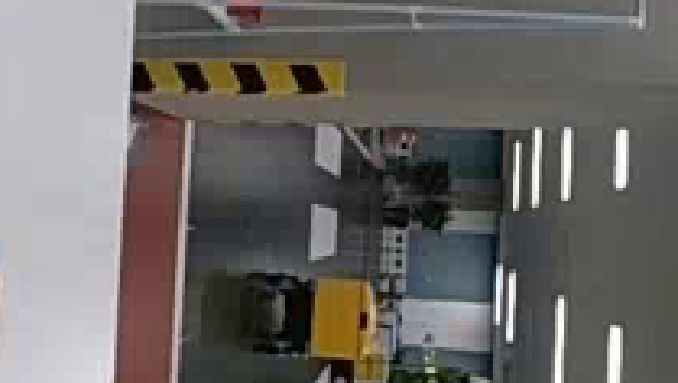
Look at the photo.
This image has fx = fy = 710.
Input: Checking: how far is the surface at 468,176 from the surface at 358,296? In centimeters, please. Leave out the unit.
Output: 1008
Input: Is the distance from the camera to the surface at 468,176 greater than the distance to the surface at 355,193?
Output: Yep.
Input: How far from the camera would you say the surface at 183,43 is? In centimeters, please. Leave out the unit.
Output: 221
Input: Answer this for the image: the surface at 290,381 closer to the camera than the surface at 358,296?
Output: Nope.
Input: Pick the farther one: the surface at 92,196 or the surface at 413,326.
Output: surface at 413,326
